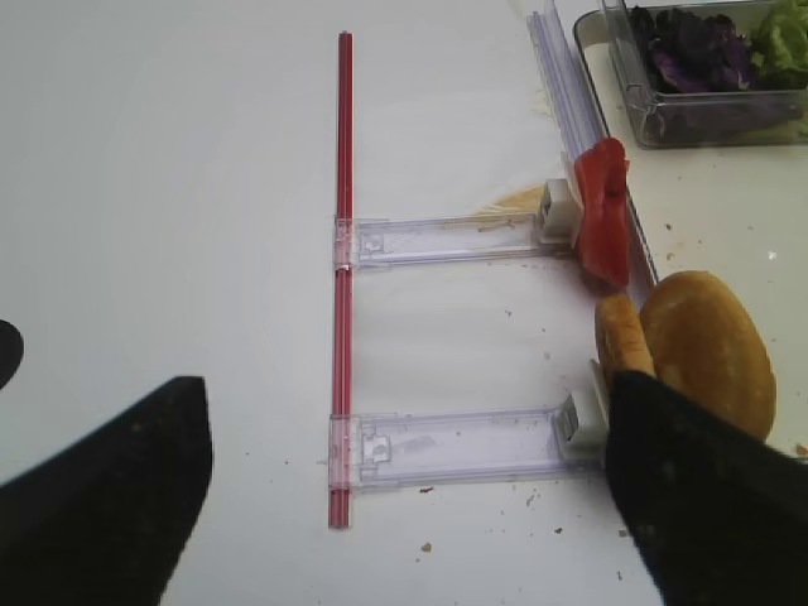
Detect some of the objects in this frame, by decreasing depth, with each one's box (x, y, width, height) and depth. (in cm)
1. purple lettuce: [631, 6, 127, 87], 45.9 cm
2. clear plastic container: [601, 0, 207, 148], 42.8 cm
3. white cutting board: [583, 43, 225, 411], 40.6 cm
4. red pepper piece: [574, 138, 55, 150], 34.5 cm
5. red rod: [328, 32, 26, 496], 31.4 cm
6. round bread bun: [640, 271, 136, 170], 26.9 cm
7. round bread bun: [595, 294, 59, 92], 26.4 cm

